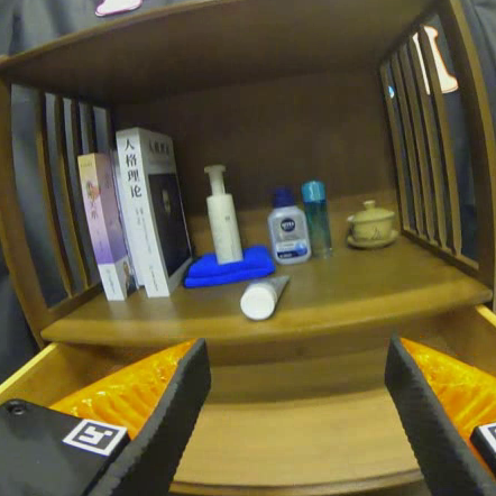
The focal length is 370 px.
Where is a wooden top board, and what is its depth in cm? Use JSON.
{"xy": [256, 35], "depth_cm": 42.8}
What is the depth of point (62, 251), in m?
0.427
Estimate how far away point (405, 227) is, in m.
0.651
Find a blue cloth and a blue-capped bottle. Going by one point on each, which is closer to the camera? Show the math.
Blue cloth: pixel (211, 273), depth ≈ 51.6 cm
Blue-capped bottle: pixel (317, 205), depth ≈ 58.0 cm
Comparison: 51.6 < 58.0
Closer: blue cloth
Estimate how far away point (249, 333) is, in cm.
34.4
